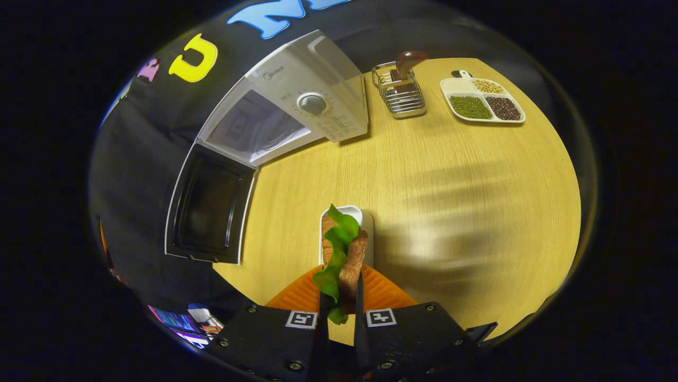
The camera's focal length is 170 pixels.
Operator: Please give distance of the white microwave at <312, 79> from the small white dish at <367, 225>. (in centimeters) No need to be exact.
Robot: 25 cm
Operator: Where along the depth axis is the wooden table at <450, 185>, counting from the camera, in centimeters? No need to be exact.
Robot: 21 cm
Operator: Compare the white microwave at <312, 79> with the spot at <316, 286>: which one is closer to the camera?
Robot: The spot at <316, 286>
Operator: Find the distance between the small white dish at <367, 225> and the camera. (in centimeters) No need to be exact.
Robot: 23 cm
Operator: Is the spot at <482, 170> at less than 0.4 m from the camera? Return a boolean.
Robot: True
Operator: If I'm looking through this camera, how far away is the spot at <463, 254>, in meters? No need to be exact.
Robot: 0.17 m
